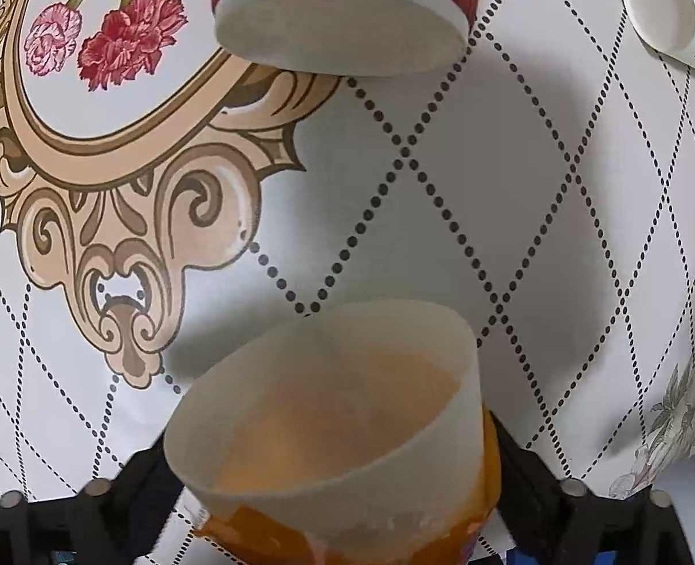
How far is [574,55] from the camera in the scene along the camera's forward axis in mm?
108

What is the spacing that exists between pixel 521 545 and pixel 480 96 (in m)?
0.14

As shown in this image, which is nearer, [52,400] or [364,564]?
[364,564]

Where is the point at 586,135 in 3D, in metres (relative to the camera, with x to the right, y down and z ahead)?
(0.103, -0.066, 0.117)

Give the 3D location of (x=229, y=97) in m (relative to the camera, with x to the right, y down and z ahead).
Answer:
(-0.041, -0.067, 0.107)

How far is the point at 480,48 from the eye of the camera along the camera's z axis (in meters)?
0.11

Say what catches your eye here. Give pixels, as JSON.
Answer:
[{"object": "orange-and-white paper cup", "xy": [331, 440]}]

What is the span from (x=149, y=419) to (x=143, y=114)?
0.415 feet

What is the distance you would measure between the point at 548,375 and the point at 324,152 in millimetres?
133

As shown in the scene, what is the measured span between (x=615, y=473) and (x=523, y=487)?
0.18 meters

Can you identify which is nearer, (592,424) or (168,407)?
(168,407)

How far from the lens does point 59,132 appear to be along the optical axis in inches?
4.02

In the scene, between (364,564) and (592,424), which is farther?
(592,424)

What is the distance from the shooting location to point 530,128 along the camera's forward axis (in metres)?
0.12

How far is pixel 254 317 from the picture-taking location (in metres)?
0.12

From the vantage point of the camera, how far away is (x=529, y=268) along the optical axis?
0.13m

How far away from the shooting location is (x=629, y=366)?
0.14 m

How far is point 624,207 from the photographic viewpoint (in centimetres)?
12.4
